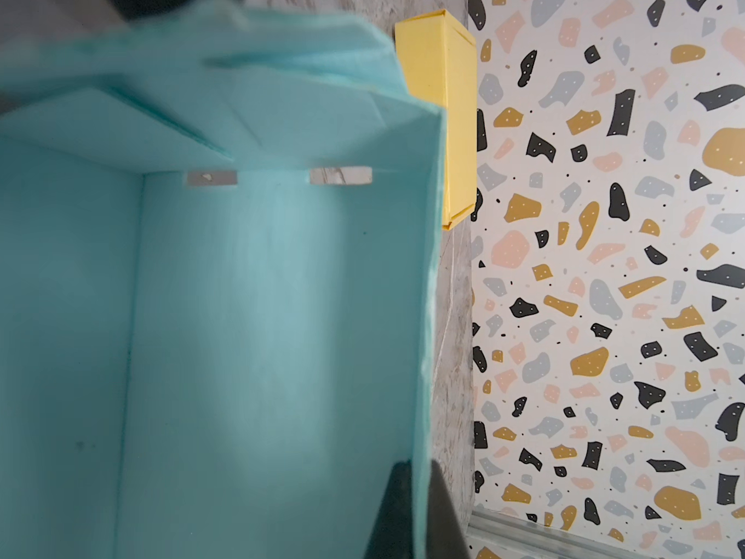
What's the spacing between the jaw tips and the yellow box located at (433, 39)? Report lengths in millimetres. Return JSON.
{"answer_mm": 281}
